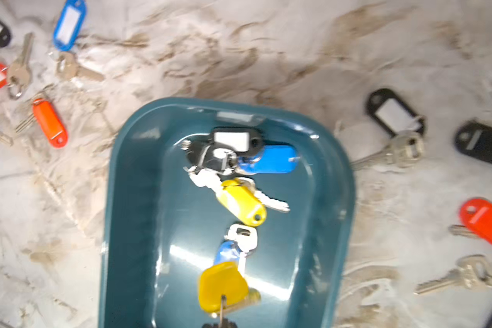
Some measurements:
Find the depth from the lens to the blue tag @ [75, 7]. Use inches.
9.5 inches

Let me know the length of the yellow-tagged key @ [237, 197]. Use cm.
4.8 centimetres

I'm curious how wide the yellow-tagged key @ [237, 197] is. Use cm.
2.4 centimetres

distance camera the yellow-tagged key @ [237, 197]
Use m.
0.223 metres

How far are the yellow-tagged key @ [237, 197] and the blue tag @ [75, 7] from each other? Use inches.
8.7 inches

